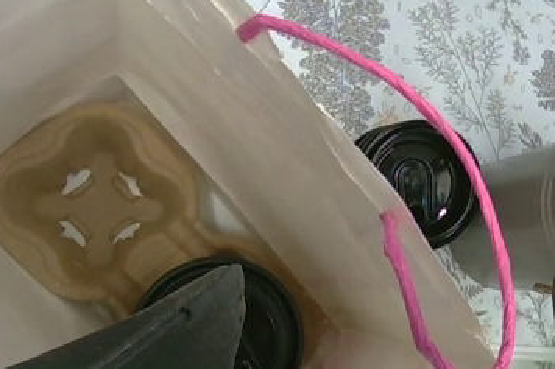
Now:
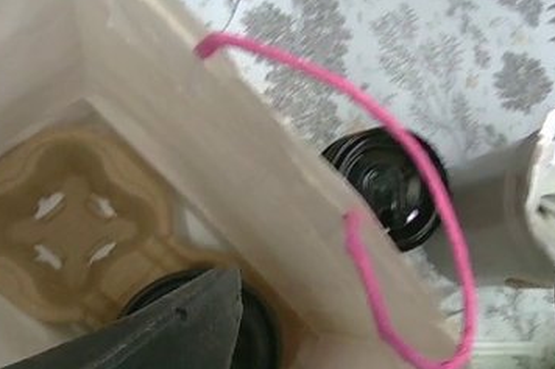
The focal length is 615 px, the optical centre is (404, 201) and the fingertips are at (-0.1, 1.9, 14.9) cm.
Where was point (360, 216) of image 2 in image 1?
[397, 213]
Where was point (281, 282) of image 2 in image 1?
[305, 274]
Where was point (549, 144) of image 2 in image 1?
out of view
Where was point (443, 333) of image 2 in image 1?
[481, 345]
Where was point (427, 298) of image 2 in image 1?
[463, 302]
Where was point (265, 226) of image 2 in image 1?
[294, 216]
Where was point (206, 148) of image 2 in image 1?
[238, 133]
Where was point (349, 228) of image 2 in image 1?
[386, 224]
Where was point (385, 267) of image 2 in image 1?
[421, 266]
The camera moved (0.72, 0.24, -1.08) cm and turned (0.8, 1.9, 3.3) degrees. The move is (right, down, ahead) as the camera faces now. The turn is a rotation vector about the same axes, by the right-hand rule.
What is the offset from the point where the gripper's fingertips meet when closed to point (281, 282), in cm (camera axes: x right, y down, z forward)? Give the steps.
Match in image 1: (305, 274)
Lens distortion: small
With the camera's turn undone = (305, 274) rotated by (-0.8, -1.9, -3.3) degrees = (288, 289)
Parallax in x = 288 − 281 = 7 px, too small to triangulate
Depth by eye ≈ 37.8 cm
Right of the camera = (x − centre x) × depth ÷ focal length = (281 − 404) × 37.8 ÷ 615 = -7.6 cm
Down from the camera = (y − centre y) × depth ÷ focal length = (282 − 201) × 37.8 ÷ 615 = 5.0 cm
Offset = (right, down, depth) − fingertips = (-7.6, 5.0, 37.8) − (-0.1, 1.9, 14.9) = (-7.5, 3.1, 22.9) cm
Between the fingers? no
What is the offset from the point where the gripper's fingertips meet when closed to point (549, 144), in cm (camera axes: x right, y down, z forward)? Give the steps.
Match in image 1: out of view, so can't triangulate
Depth by eye ≈ 31.5 cm
Right of the camera = (x − centre x) × depth ÷ focal length = (549 − 404) × 31.5 ÷ 615 = 7.4 cm
Down from the camera = (y − centre y) × depth ÷ focal length = (144 − 201) × 31.5 ÷ 615 = -2.9 cm
Offset = (right, down, depth) − fingertips = (7.4, -2.9, 31.5) − (-0.1, 1.9, 14.9) = (7.5, -4.8, 16.6) cm
Between the fingers? no
